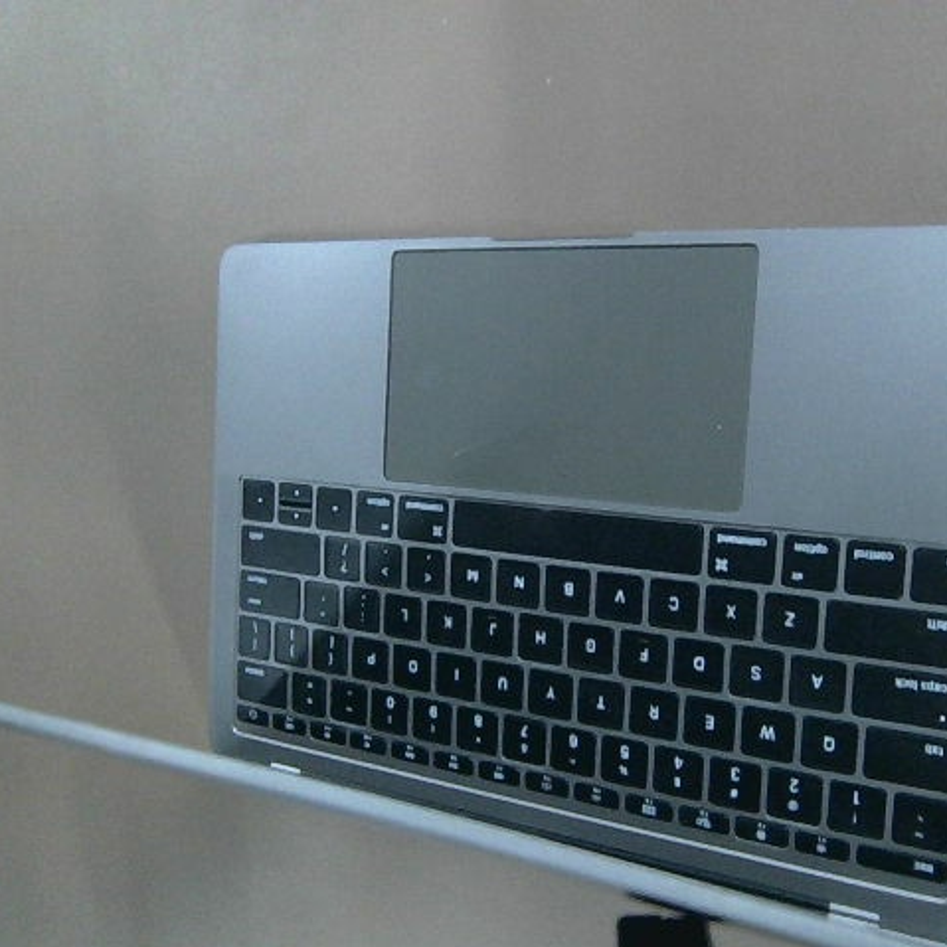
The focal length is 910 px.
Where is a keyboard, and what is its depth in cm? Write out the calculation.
Position in the image: (746, 690)
Opposite edges: (580, 814), (615, 515)
Apparent size = sqrt((615 - 580)**2 + (814 - 515)**2) = 301 px
Physical size ~ 10.6 cm
Distance = focal length * physical size / apparent size = 910 * 10.6 / 301 = 32.0 cm
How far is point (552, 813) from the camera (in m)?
0.32
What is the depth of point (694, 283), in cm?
29.6
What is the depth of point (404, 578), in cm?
34.3
